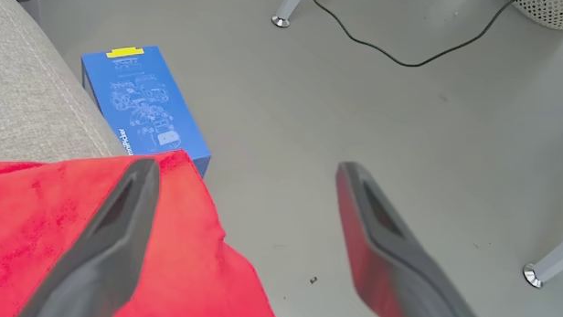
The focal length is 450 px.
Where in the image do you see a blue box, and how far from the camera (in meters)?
(145, 100), 0.768 meters

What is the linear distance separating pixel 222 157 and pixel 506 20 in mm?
1425

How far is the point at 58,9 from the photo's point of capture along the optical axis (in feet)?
3.352

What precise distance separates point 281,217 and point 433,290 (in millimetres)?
977

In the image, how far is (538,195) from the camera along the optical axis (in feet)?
4.430

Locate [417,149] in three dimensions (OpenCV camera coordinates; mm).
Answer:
(375, -28, 1298)

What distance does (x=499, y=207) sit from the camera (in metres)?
1.273

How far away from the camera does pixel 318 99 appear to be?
129.0 centimetres

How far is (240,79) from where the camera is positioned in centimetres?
123.6

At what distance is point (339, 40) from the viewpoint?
57.40 inches

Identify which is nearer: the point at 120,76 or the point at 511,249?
the point at 120,76

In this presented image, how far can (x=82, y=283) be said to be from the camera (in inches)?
3.02

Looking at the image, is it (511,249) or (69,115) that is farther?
(511,249)

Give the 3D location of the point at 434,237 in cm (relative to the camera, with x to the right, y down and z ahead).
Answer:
(36.9, 19.1, 115.0)

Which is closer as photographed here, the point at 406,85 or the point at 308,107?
the point at 308,107

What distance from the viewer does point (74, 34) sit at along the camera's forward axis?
1040 mm

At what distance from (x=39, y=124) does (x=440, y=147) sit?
1235mm

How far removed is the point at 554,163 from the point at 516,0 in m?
0.865

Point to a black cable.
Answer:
(413, 66)
